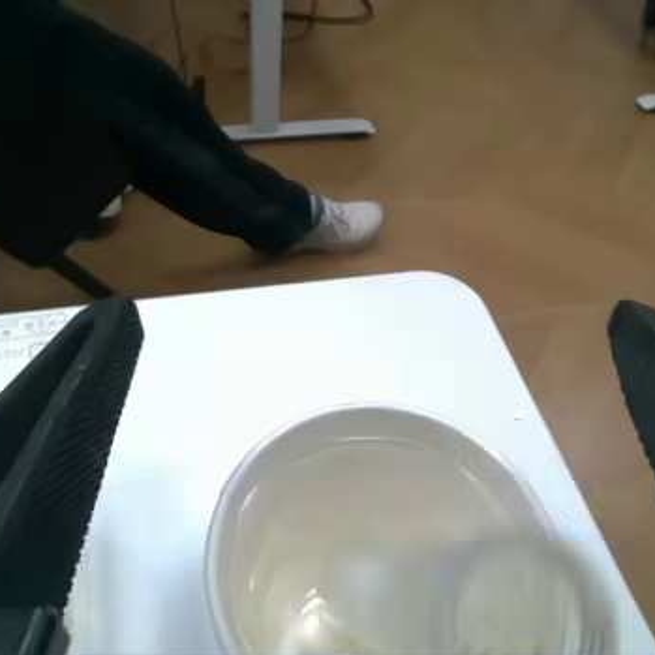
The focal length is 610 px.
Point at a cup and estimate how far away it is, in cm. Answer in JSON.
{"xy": [372, 417], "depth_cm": 15.0}
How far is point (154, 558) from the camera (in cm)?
21.4
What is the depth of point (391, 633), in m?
0.124
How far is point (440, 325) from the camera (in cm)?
29.3
